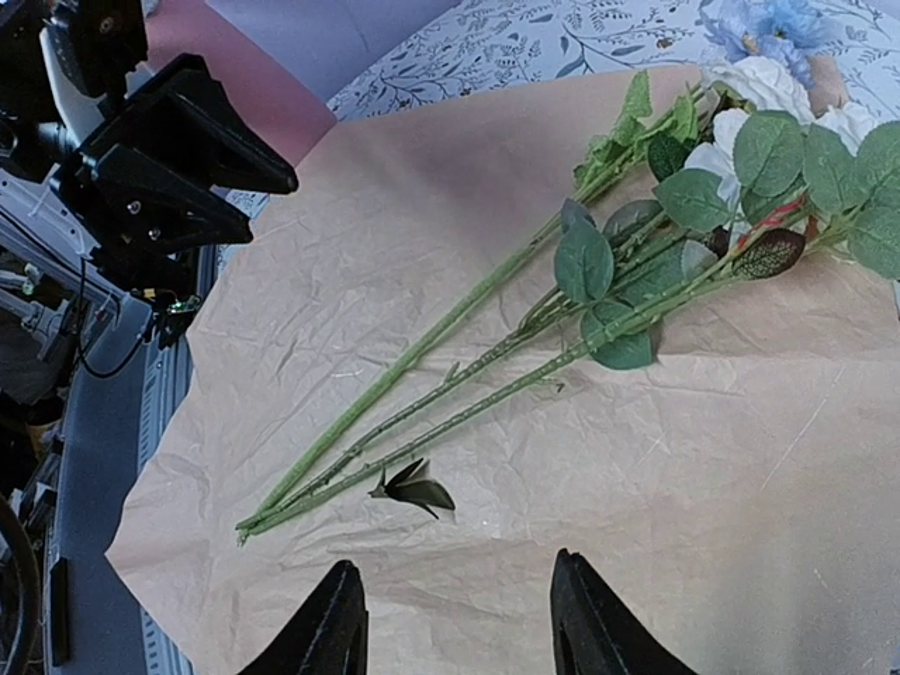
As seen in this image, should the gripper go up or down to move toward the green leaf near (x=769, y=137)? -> up
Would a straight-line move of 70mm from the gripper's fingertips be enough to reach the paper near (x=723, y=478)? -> no
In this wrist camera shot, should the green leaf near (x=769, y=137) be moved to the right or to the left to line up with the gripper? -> left
